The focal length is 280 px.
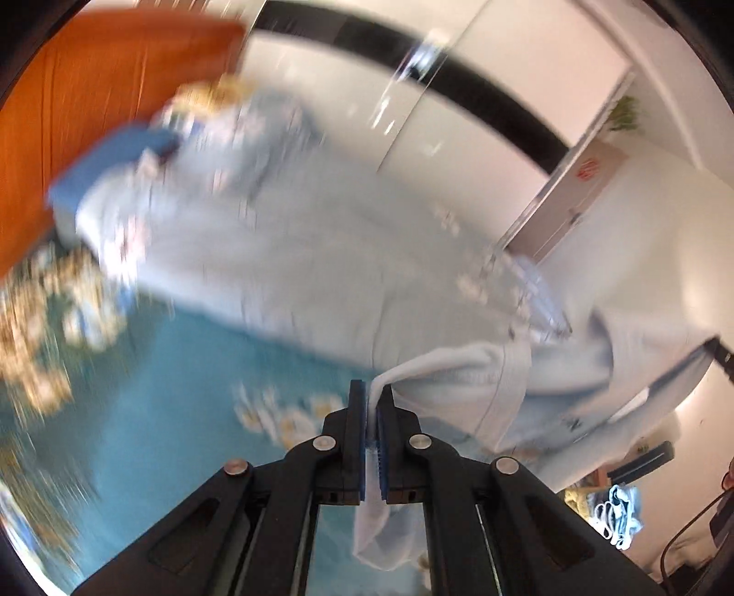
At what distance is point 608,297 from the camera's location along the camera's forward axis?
1740mm

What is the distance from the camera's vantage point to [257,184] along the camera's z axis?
32.77 inches

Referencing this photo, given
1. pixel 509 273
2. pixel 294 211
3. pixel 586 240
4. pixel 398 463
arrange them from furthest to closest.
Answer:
pixel 586 240
pixel 509 273
pixel 294 211
pixel 398 463

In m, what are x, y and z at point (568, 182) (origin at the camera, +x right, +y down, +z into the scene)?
(2.126, -1.384, 2.153)

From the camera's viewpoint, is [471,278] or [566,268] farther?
[566,268]

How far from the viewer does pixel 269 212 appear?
778 millimetres

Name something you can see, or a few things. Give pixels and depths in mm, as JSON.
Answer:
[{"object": "pale blue T-shirt", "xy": [464, 390], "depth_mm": 143}]

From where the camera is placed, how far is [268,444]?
43.1 centimetres

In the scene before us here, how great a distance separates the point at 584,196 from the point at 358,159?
7.840ft

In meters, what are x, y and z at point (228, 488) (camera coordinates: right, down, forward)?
(-0.035, 0.044, 0.055)

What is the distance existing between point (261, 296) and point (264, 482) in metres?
0.542

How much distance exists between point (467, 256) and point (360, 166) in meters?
0.764

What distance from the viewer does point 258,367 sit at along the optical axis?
51.6 centimetres

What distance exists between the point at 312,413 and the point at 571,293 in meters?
2.669

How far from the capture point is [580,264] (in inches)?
82.74

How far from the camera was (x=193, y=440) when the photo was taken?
37.0 centimetres

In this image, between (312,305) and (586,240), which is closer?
(312,305)

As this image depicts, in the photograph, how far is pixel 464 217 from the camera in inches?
67.26
